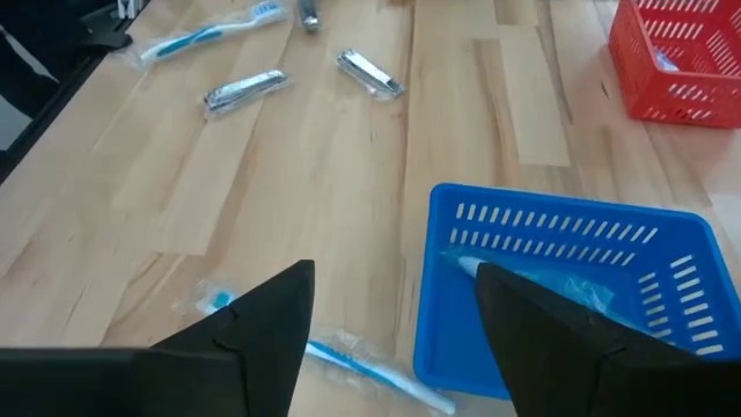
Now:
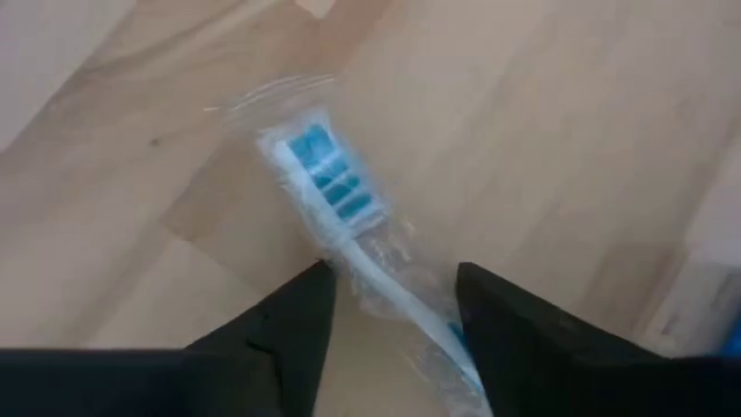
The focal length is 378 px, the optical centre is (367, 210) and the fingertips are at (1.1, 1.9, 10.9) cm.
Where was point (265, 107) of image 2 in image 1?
[195, 295]
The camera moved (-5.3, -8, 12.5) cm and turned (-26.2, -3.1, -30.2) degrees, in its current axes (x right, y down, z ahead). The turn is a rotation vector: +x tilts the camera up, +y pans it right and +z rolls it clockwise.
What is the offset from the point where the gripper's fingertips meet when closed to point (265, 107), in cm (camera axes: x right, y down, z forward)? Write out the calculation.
In image 1: (195, 295)
Lens distortion: small
With the camera's turn undone = (195, 295) rotated by (26.2, 3.1, 30.2) degrees = (236, 30)
Parallax in y = 30 - 107 = -77 px
Pixels from centre = 30 - 210 = -180 px
Depth = (focal length × move down - pixels from centre × move ahead) / parallax = (378 × (-8) - (-180) × 12.5) / (-77) = (-3024 - (-2250)) / (-77) = -774 / (-77) = 10.1 cm
Right of the camera = (x - centre x) × depth / focal length = (265 - 367) × 10.1 / 378 = -2.7 cm
Down from the camera = (y - centre y) × depth / focal length = (107 - 210) × 10.1 / 378 = -2.8 cm
From the fingertips = (right, down, depth) - fingertips = (-2.7, -2.8, 10.1) - (1.1, 1.9, 10.9) = (-3.8, -4.7, -0.8) cm
Between the fingers? no
